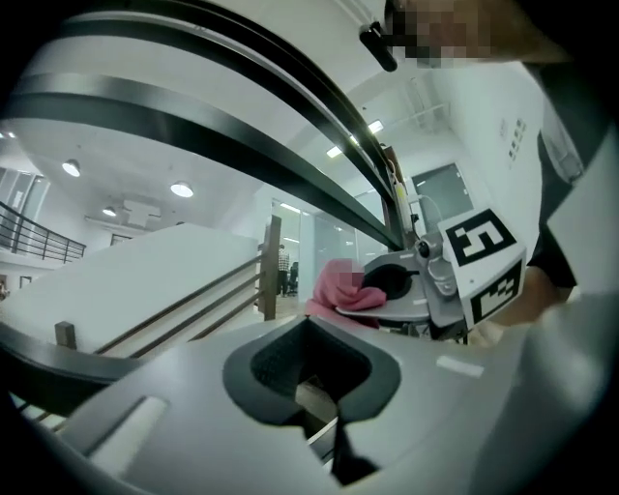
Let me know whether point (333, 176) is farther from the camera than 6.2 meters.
Nope
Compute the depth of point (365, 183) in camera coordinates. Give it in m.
Approximately 2.84 meters
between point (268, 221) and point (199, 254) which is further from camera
Point (268, 221)
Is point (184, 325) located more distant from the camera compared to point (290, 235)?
Nope
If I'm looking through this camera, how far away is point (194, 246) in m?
Approximately 1.13 meters
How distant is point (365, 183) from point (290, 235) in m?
Approximately 2.06 meters
